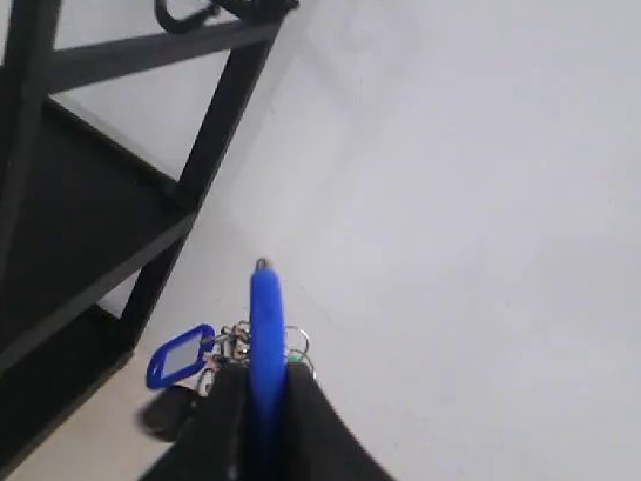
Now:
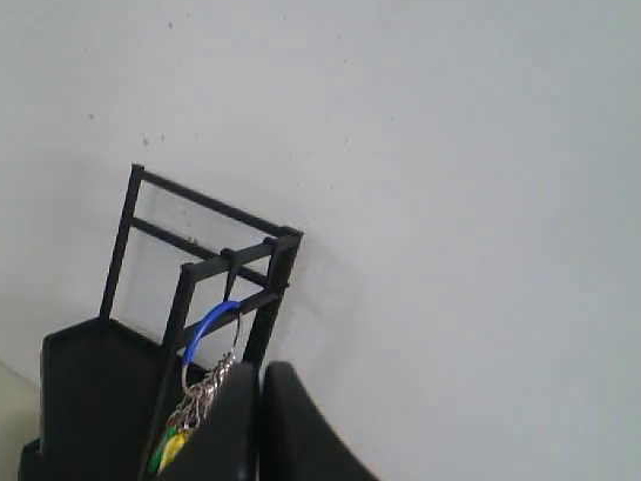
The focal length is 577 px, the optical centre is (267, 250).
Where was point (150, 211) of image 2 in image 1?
out of view
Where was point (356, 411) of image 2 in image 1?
[362, 241]
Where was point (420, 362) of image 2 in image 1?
[490, 180]
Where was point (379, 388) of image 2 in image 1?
[408, 213]
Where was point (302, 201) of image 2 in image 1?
out of view
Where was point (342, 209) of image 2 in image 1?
out of view
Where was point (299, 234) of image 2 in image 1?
out of view
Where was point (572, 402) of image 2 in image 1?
out of view
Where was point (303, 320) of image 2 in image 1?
[301, 90]
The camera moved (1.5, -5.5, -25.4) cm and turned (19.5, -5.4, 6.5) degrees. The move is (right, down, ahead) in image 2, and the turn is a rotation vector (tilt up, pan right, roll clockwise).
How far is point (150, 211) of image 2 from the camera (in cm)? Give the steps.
In image 1: out of view, so can't triangulate
Depth ~ 73.3 cm
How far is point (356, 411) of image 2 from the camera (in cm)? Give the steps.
In image 1: (362, 241)
Lens distortion: small
Corrected for the turn = (362, 241) rotated by (-19.5, 5.4, -6.5) degrees = (436, 431)
Disparity in x = 436 - 356 = 80 px
Pixels from centre = 436 - 267 = 169 px
Depth = (focal length * move right - pixels from centre * move ahead) / disparity = (577 * 1.5 - 169 * (-25.4)) / 80 = (865.5 - (-4292.6)) / 80 = 5158.1 / 80 = 64.5 cm
